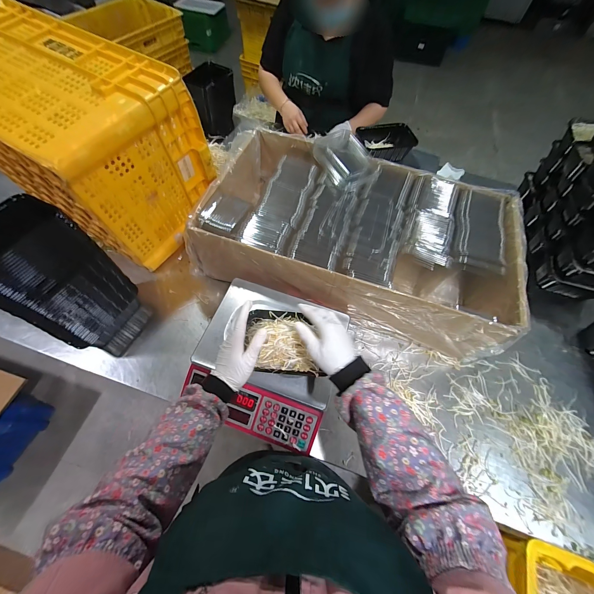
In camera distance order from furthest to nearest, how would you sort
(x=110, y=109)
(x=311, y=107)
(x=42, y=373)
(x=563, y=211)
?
(x=42, y=373), (x=311, y=107), (x=563, y=211), (x=110, y=109)

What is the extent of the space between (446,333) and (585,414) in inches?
15.94

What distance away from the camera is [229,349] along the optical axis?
44.1 cm

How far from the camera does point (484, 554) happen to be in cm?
27.1

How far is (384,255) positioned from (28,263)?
68.5cm

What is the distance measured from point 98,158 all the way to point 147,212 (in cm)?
16.7

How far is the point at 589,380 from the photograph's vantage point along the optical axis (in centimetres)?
68.5

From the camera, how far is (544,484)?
22.69 inches

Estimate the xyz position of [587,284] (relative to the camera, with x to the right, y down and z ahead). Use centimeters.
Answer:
(80.1, -3.6, 72.9)

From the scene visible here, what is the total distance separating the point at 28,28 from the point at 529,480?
151.3cm

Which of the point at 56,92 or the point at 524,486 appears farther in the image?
the point at 524,486

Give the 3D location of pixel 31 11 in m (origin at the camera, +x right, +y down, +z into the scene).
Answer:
(-0.631, -0.677, 0.627)

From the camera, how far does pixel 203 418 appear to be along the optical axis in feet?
1.279

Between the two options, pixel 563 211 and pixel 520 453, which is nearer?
pixel 520 453

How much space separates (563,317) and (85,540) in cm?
114.8

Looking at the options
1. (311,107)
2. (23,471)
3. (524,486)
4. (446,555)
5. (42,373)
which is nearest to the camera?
(446,555)

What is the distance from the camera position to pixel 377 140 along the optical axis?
889 mm

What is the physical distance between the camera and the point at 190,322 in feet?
2.278

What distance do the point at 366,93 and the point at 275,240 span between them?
0.790m

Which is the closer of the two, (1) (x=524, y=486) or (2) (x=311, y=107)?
(1) (x=524, y=486)

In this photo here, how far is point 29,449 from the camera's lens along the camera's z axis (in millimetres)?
1211

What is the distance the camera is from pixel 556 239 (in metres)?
0.774

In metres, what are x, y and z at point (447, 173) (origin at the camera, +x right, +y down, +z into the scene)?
(0.580, -0.475, 1.016)
